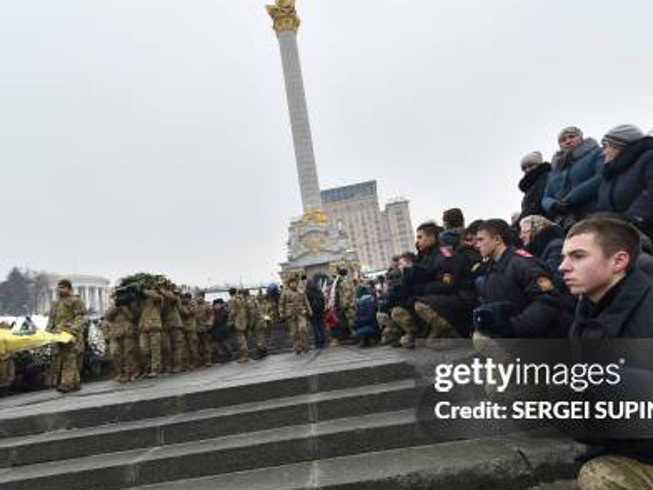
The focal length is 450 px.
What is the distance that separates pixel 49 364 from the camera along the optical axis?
9953 mm

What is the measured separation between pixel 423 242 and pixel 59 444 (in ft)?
15.3

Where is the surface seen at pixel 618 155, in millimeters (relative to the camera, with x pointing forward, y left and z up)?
(4163, -2644, 789)

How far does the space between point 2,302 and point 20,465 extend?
7435 cm

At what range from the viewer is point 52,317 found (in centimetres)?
846

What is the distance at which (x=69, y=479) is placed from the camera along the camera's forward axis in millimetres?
3574

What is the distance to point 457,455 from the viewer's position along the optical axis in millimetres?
3162

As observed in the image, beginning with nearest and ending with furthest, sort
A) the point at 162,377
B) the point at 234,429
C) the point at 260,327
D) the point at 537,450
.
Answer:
1. the point at 537,450
2. the point at 234,429
3. the point at 162,377
4. the point at 260,327

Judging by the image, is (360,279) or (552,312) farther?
(360,279)

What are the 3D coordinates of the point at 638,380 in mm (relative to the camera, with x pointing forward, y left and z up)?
(1952, -1373, -603)

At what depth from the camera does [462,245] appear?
5.67 metres

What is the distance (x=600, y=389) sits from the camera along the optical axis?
2159 millimetres

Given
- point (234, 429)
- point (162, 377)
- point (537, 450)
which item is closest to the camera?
point (537, 450)

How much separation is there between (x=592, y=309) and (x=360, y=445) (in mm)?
2061

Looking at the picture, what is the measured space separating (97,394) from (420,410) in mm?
4959

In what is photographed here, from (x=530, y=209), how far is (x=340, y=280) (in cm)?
577

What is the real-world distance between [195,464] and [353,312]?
7.28 m

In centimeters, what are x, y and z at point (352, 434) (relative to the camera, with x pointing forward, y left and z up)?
(352, -21, -153)

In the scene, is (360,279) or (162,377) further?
(360,279)

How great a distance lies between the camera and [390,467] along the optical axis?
122 inches

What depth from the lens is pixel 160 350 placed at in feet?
28.6

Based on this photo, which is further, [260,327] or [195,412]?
[260,327]

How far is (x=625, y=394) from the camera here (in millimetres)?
1971
